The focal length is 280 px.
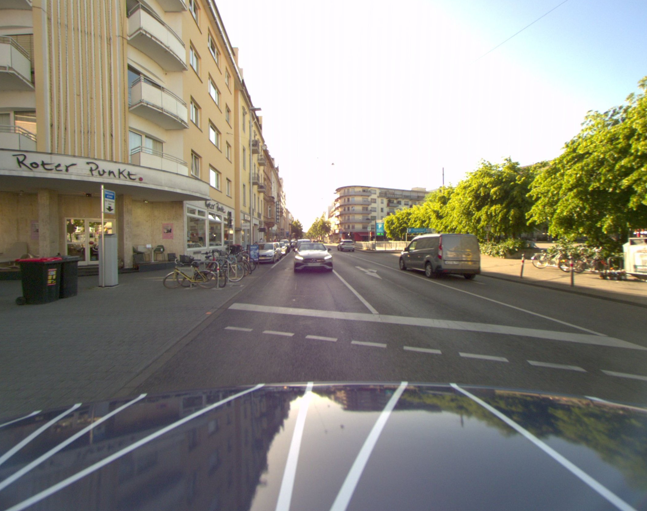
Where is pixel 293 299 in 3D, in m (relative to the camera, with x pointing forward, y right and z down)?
(7.74, -0.85, 1.20)

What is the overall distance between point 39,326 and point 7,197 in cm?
1052

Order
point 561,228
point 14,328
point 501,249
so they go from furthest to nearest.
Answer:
point 501,249
point 561,228
point 14,328

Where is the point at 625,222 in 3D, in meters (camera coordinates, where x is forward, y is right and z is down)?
(11.32, 11.65, -1.29)

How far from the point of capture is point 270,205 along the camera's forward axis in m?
48.5

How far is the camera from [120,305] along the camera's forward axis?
675cm

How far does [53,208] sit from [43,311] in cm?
735

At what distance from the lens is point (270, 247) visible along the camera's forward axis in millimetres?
19406

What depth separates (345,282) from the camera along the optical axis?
33.7 feet

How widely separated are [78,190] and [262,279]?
319 inches

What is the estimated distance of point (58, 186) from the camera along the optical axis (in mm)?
9651

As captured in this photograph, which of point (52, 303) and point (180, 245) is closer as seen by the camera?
point (52, 303)

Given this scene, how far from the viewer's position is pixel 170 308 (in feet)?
21.3

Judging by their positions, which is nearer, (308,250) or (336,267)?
(308,250)

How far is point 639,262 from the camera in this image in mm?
9707

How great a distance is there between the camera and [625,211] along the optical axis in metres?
11.4

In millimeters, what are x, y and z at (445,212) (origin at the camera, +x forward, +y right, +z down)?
(33985, 14537, -5271)

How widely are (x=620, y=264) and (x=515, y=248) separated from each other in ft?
28.1

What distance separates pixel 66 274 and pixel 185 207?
28.7ft

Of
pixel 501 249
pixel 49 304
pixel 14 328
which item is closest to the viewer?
pixel 14 328

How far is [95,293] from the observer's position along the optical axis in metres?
7.98

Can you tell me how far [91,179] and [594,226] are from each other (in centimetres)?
2018

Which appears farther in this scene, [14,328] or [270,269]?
[270,269]
